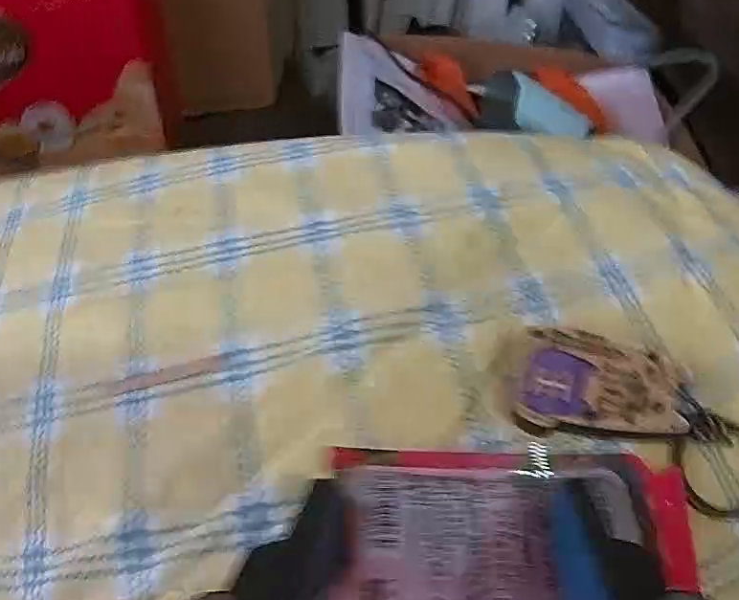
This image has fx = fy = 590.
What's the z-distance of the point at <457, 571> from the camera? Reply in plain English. In camera coordinates, the point at <457, 571> has a depth of 4.4 inches.
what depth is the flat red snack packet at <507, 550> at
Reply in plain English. Measured from the camera, the flat red snack packet at <507, 550> is 4.5 inches away.
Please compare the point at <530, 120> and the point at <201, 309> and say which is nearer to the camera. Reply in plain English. For the point at <530, 120> versus the point at <201, 309>, closer to the camera is the point at <201, 309>.
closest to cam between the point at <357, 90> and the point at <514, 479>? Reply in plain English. Of the point at <514, 479> and the point at <357, 90>, the one nearer the lens is the point at <514, 479>.
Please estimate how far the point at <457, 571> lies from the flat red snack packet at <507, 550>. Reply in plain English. Measured in 3D, the distance from the point at <457, 571> to the flat red snack packet at <507, 550> is 0.5 inches.
